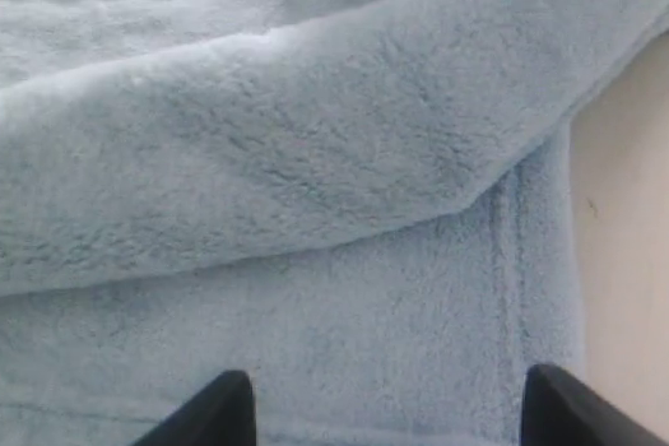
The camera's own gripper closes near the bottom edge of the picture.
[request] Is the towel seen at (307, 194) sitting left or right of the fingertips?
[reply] The side of the gripper that the towel seen at (307, 194) is on is the left.
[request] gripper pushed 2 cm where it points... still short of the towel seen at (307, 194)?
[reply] yes
